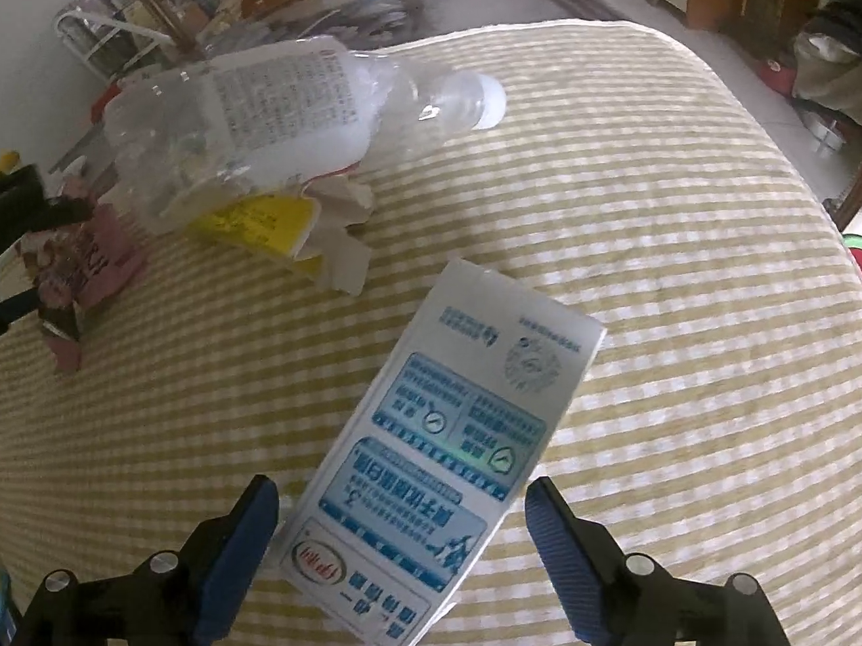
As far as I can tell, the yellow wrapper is 15.5 cm from the camera.
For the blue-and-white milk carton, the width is 4.9 cm.
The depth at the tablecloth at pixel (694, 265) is 12.9 cm.
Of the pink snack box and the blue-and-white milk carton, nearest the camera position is the blue-and-white milk carton.
